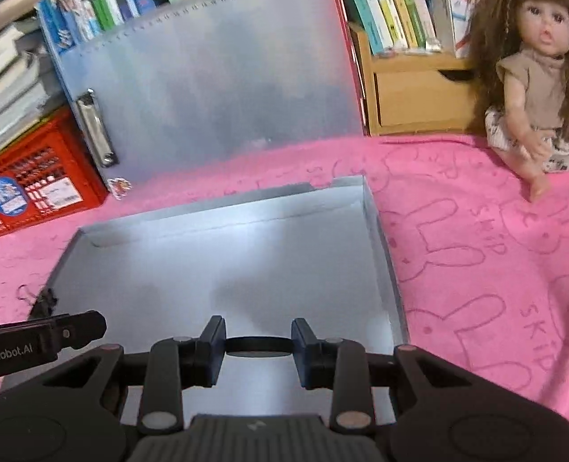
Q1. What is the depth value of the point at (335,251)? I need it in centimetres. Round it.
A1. 25

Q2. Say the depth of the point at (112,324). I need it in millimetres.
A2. 242

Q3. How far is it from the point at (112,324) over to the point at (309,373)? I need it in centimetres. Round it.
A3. 22

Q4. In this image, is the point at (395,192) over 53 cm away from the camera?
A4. No

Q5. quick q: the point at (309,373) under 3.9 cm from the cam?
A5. No

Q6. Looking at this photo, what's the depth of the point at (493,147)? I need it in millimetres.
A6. 289

